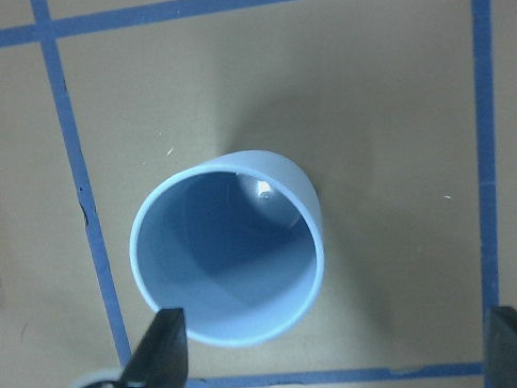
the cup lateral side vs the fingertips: Left.
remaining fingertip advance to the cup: 12.3cm.
